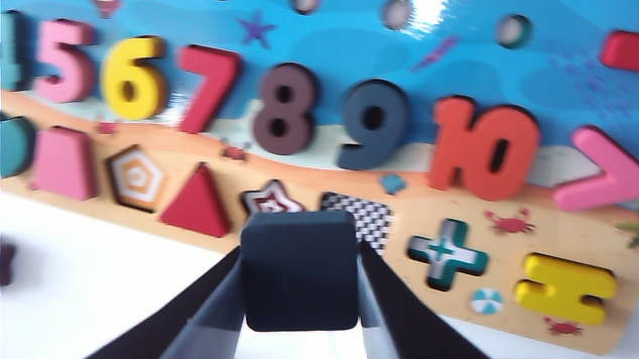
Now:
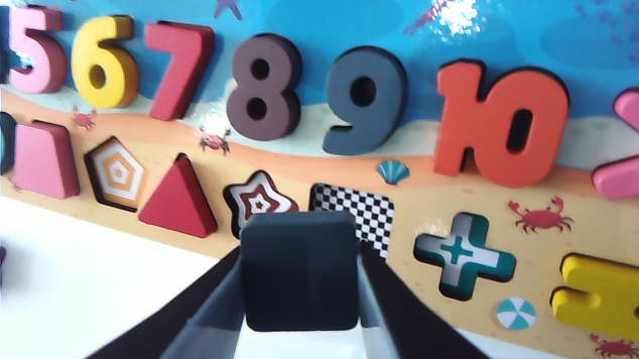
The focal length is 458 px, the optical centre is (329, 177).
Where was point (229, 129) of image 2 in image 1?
[249, 143]
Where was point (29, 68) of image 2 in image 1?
[56, 78]
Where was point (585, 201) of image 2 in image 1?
[545, 212]
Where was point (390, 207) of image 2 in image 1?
[387, 213]
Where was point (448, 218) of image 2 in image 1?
[435, 223]
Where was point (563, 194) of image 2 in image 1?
[529, 206]
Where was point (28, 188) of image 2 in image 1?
[47, 188]
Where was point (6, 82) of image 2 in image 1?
[28, 88]
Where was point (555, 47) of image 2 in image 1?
[528, 91]
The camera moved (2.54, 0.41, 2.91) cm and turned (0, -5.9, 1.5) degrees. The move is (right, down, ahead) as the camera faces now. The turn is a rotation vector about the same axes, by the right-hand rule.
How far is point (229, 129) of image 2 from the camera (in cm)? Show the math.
Match in image 1: (249, 143)
Lens distortion: small
Corrected for the turn = (249, 143) rotated by (0, 5.9, -1.5) degrees = (296, 145)
Disparity in x = 296 - 229 = 67 px
Pixels from centre = 296 - 329 = -33 px
Depth = (focal length · move right - pixels from centre · move ahead) / disparity = (458 · 2.54 - (-33) · 2.91) / 67 = (1163.32 - (-96.03)) / 67 = 1259.35 / 67 = 18.8 cm
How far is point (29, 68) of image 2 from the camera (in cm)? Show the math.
Match in image 1: (56, 78)
Lens distortion: small
Corrected for the turn = (56, 78) rotated by (0, 5.9, -1.5) degrees = (114, 89)
Disparity in x = 114 - 29 = 85 px
Pixels from centre = 114 - 329 = -215 px
Depth = (focal length · move right - pixels from centre · move ahead) / disparity = (458 · 2.54 - (-215) · 2.91) / 85 = (1163.32 - (-625.65)) / 85 = 1788.97 / 85 = 21.0 cm
